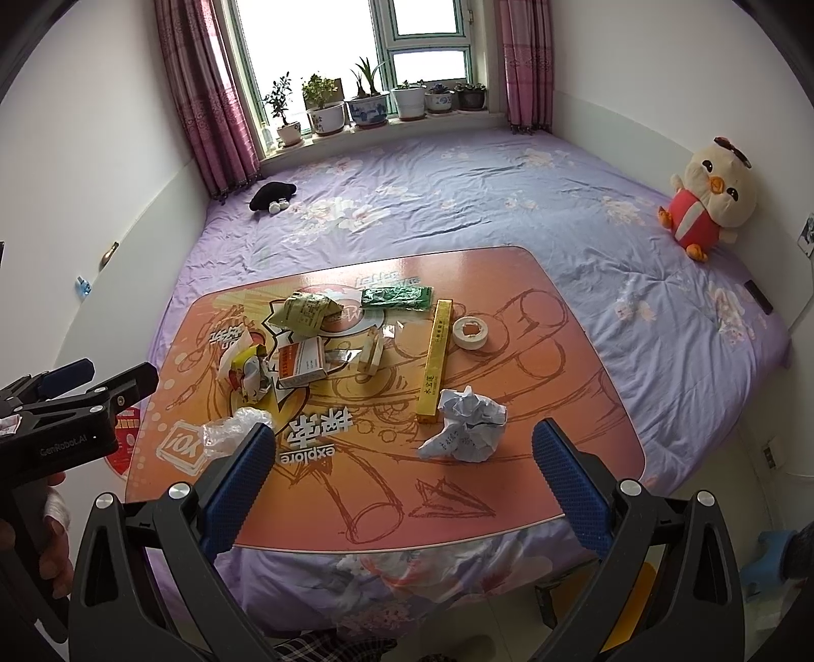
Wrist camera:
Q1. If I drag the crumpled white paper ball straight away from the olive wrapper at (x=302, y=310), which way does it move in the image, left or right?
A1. right

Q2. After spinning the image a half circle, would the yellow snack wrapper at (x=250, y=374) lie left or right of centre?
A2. right

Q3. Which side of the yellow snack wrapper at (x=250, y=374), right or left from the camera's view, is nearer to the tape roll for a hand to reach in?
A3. right

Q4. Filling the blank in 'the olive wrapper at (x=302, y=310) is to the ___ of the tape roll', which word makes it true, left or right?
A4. left

